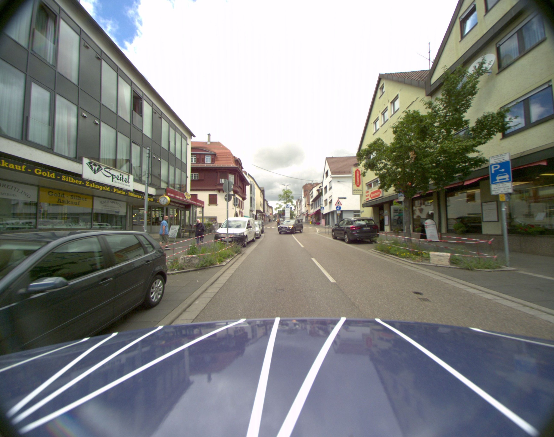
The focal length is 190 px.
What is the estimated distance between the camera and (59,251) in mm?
2172

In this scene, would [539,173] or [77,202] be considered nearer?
[539,173]

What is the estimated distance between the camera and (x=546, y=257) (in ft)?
21.6

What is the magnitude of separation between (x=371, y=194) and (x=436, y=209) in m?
6.36

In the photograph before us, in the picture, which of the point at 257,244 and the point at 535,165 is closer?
the point at 535,165

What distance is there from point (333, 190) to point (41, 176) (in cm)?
3196

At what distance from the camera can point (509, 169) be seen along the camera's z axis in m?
6.73

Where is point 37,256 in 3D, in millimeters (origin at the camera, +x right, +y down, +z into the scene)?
(-2539, 379, 2053)

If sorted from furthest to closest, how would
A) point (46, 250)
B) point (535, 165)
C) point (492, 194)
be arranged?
1. point (535, 165)
2. point (492, 194)
3. point (46, 250)

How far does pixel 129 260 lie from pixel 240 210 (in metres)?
31.3

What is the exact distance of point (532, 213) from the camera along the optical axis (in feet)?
29.1

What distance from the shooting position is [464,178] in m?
7.12

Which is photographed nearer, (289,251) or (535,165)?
(535,165)

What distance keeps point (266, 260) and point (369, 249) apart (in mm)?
6369

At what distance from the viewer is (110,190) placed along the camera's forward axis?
32.6ft

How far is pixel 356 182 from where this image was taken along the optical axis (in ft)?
69.6

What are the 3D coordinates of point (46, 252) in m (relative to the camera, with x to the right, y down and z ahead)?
(-2.54, 0.35, 2.13)

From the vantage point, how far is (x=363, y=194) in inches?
835

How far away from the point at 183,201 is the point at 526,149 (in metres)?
20.6

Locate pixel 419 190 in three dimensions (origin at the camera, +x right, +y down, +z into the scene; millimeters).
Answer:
(5514, -1184, 7563)

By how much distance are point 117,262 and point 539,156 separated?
11.3 meters

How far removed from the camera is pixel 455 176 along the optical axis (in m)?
7.28

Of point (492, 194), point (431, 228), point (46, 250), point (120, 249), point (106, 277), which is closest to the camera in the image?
point (46, 250)
